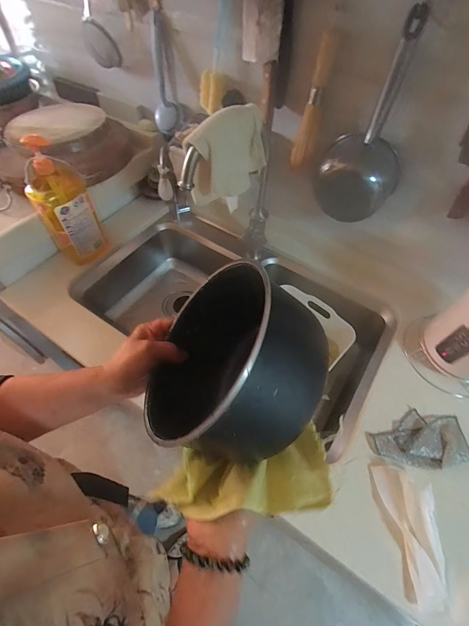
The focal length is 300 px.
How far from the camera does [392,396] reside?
606mm

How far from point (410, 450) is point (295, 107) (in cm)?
72.5

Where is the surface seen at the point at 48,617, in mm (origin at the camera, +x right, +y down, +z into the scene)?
(-117, 192, 191)

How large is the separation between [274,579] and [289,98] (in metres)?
1.469

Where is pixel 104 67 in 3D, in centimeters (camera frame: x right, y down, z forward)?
(-33.8, -63.9, 78.3)

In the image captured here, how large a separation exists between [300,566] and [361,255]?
1102mm

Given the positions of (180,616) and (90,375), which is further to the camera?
(90,375)

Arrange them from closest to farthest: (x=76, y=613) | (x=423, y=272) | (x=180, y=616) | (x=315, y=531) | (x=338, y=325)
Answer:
1. (x=76, y=613)
2. (x=180, y=616)
3. (x=315, y=531)
4. (x=423, y=272)
5. (x=338, y=325)

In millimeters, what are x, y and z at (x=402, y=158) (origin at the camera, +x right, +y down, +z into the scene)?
(323, -296, 578)

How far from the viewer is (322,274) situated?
0.826 m

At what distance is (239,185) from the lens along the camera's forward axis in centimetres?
60.3

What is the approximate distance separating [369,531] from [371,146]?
680mm

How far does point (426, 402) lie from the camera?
0.595 meters

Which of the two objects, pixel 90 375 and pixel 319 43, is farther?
pixel 319 43

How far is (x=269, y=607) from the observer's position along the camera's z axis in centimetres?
105.5

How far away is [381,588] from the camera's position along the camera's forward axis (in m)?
0.454

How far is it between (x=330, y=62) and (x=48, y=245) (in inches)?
27.88

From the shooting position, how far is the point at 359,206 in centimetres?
60.1

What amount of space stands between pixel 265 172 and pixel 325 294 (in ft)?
1.182

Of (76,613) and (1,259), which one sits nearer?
(76,613)

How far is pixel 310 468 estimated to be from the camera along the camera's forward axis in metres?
0.287

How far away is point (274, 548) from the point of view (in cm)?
109.7

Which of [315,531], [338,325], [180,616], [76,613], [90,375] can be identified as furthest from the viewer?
[338,325]
